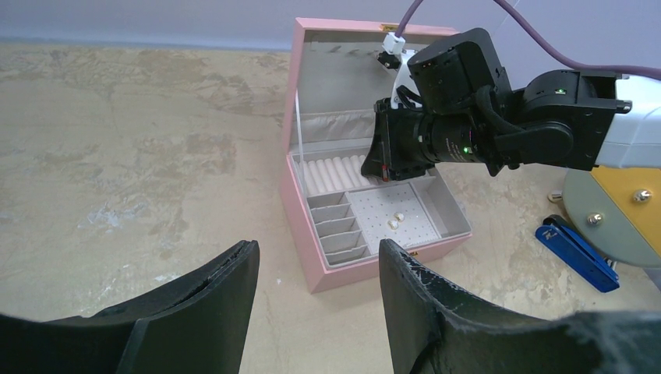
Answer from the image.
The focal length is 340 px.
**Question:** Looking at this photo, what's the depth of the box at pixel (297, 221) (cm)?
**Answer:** around 44.5 centimetres

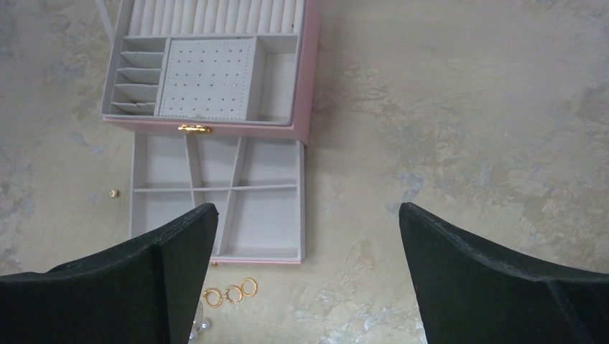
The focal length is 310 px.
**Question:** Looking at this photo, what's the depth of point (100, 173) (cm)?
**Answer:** around 43.8 centimetres

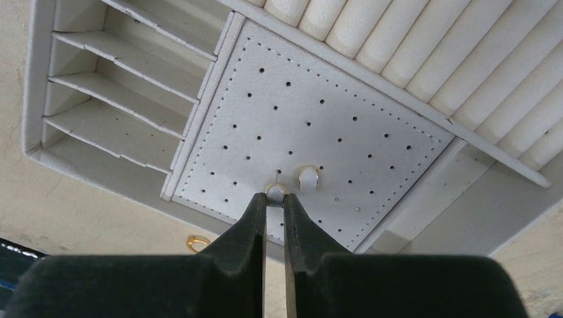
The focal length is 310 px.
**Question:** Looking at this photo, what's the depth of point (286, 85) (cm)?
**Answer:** around 13.0 centimetres

